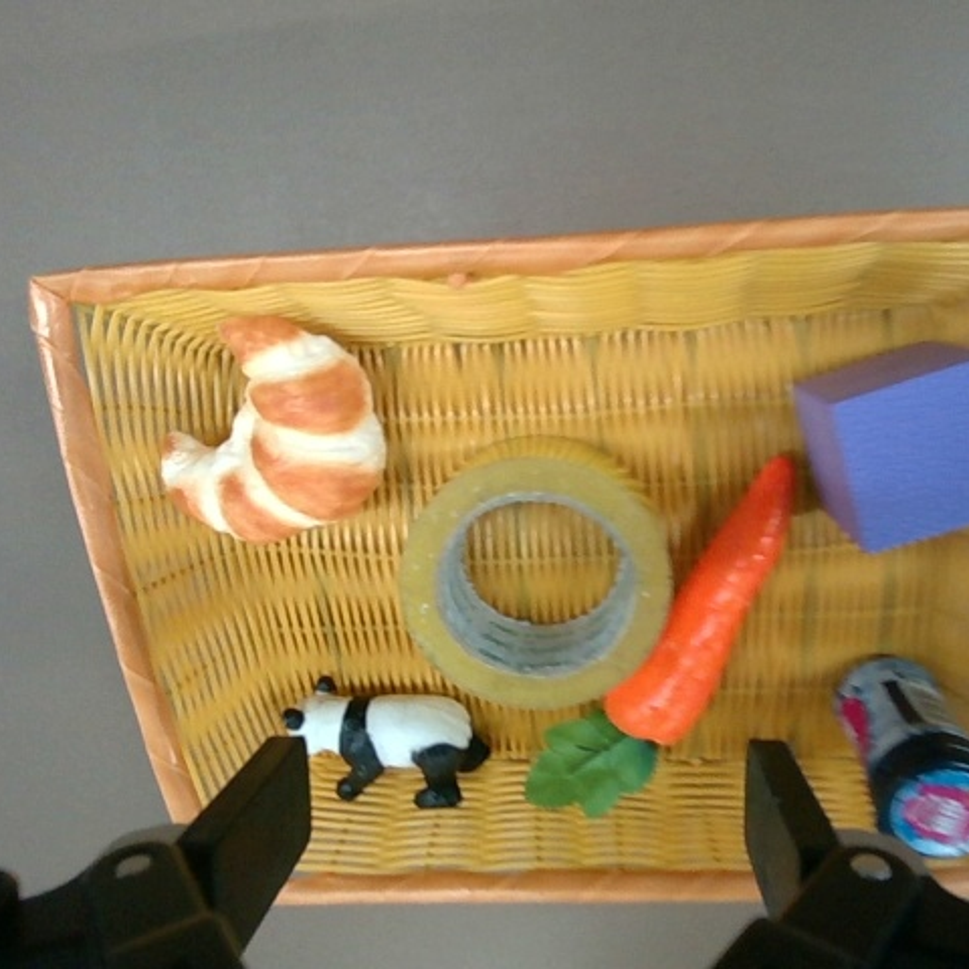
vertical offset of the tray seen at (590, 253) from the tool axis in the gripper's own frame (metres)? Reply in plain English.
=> In the eye-in-hand camera, the up/down gap between the gripper's aim and the tray is 0.137 metres up.
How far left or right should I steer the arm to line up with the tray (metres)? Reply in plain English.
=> I need to move sideways to line up with the tray, and the move is 0.015 metres to the right.
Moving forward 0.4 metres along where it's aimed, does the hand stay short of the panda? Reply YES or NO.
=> NO
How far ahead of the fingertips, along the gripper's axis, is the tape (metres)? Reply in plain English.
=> The fingertips would draw even with the tape after a forward move of 0.212 metres.
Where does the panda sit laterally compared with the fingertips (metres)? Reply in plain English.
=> To be in line with the panda, the fingertips should slide 0.077 metres to the left.
